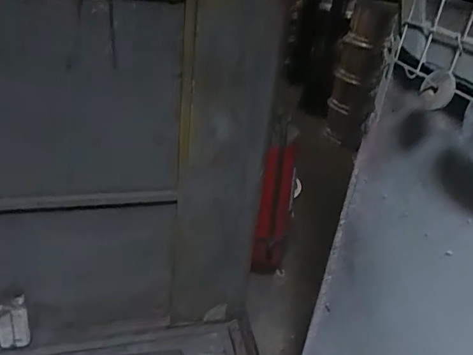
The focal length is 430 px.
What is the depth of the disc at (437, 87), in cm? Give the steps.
Edges: (437, 70), (437, 110)
Real size ≈ 5.0 cm
Apparent size = 110 − 70 = 40 px
Depth = focal length × real size / apparent size = 430 × 5.0 / 40 = 53.8 cm
